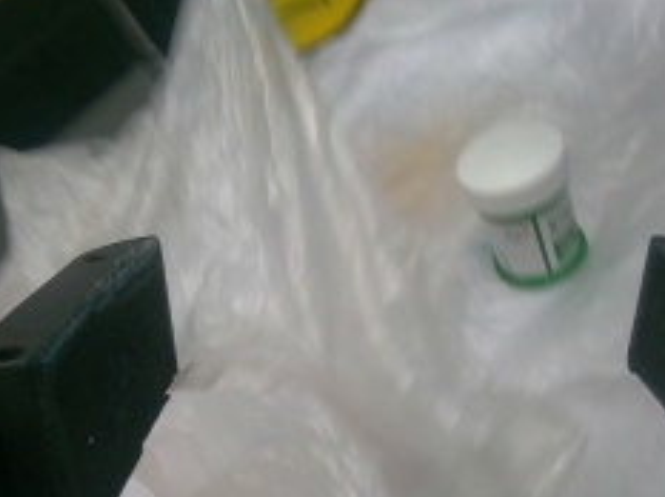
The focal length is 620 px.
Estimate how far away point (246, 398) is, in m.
0.266
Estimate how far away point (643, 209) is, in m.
0.254
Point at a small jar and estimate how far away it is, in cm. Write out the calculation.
Location: (512, 169)
Endpoints: (496, 127), (561, 276)
Size in the image = sqrt((561 - 496)^2 + (276 - 127)^2) = 163 px
Real size ≈ 6.4 cm
Distance from the camera = focal length * real size / size in the image = 620 * 6.4 / 163 = 24.3 cm
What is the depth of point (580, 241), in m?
0.251
